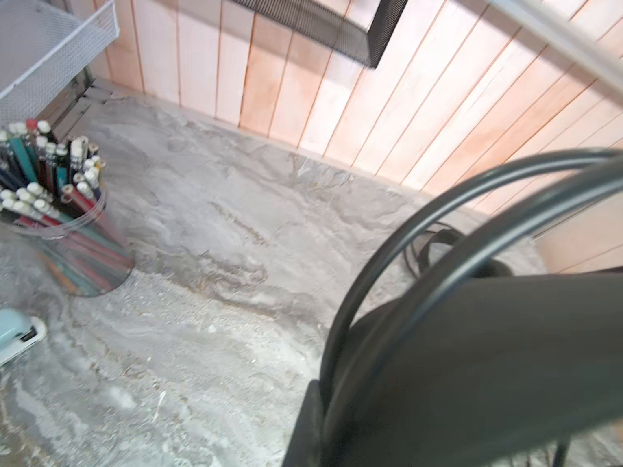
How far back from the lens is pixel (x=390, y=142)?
About 25.0in
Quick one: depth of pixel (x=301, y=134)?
About 24.9in
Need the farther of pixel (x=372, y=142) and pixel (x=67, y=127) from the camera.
Pixel (x=372, y=142)
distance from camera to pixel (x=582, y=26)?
About 17.3in
